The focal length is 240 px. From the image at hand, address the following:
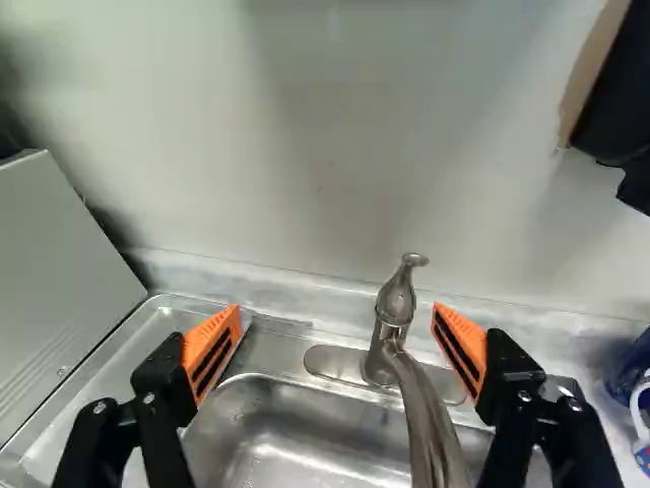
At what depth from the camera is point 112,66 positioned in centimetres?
29.0

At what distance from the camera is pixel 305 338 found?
1.485 feet

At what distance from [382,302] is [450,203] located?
153 mm

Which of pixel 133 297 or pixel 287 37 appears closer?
pixel 287 37

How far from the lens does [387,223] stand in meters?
0.347

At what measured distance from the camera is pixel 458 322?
0.488 ft

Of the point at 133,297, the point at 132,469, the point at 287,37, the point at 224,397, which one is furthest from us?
the point at 133,297

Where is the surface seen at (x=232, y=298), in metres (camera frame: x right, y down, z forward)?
(-0.211, 0.089, 0.499)

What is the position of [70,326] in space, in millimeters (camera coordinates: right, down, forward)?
(-410, 111, 367)

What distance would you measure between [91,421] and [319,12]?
12.94 inches

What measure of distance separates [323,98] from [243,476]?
0.632 metres

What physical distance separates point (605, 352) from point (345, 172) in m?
0.487

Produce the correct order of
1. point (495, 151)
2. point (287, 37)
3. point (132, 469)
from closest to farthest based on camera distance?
point (287, 37) → point (495, 151) → point (132, 469)

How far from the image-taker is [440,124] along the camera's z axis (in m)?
0.258

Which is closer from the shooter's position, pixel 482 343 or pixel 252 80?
pixel 482 343

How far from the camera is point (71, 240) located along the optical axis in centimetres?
35.3

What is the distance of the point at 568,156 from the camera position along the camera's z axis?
0.247 metres

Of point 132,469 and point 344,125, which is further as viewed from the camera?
point 132,469

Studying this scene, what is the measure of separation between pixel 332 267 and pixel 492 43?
334mm

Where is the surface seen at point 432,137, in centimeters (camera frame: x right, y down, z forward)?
(10.7, -13.0, 26.7)

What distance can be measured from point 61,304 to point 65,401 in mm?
152

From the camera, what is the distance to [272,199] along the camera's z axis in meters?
0.365

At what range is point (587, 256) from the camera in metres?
0.309
